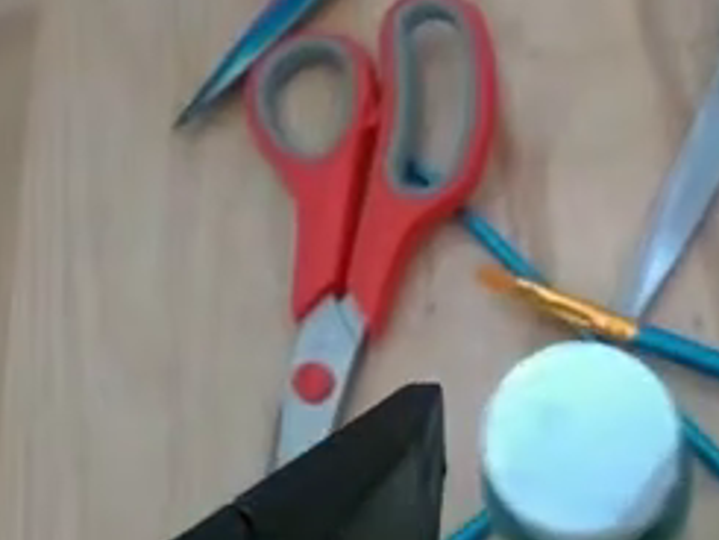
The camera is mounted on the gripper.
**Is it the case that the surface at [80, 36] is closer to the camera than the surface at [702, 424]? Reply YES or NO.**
NO

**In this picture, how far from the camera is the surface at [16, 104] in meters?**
around 0.314 m

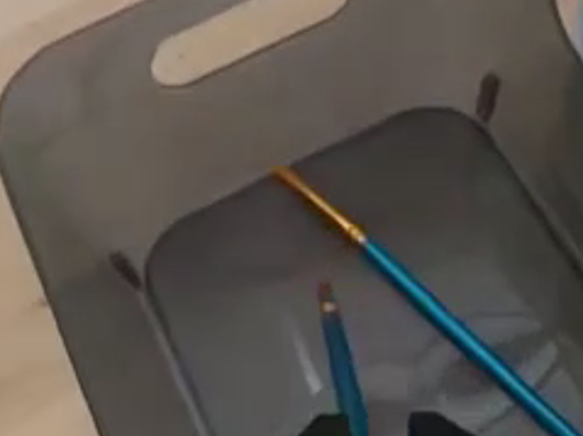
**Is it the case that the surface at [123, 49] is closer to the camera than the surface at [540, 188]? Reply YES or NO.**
YES

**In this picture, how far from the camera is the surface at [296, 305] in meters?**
around 0.240 m

